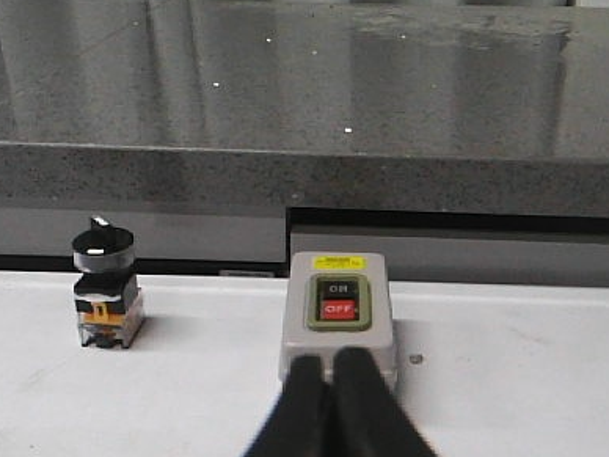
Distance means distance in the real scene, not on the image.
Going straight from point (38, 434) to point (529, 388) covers 10.3 inches.
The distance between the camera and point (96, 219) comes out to 17.6 inches.
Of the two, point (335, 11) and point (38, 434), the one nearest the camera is point (38, 434).
